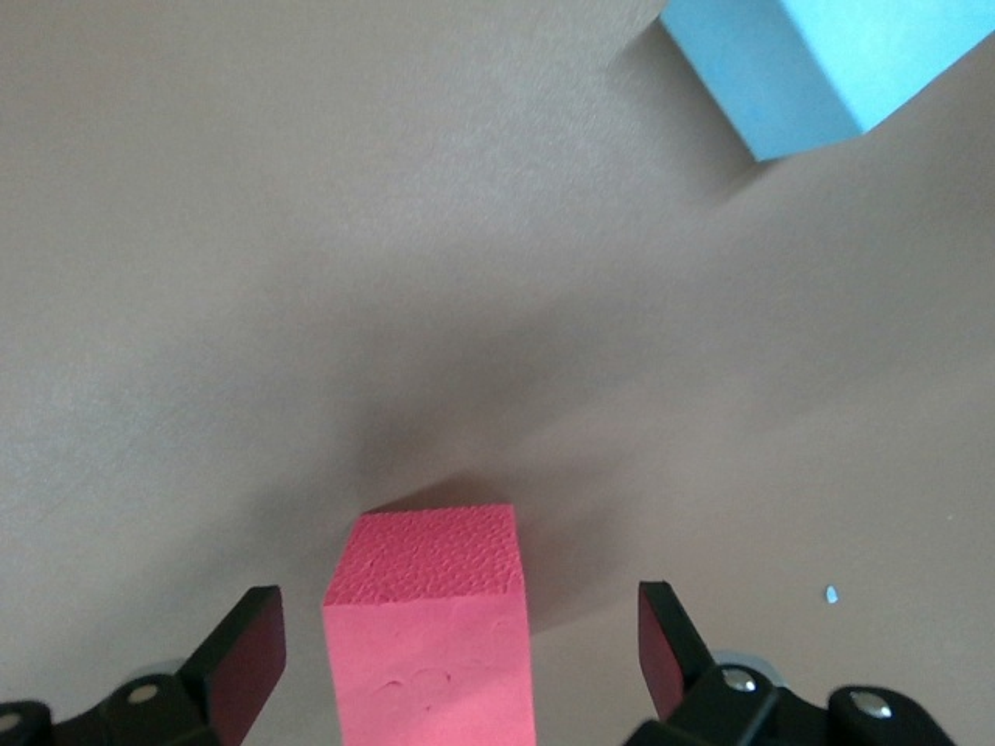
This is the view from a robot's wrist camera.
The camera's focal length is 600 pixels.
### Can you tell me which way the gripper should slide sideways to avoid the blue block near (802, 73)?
left

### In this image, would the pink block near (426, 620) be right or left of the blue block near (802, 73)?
left

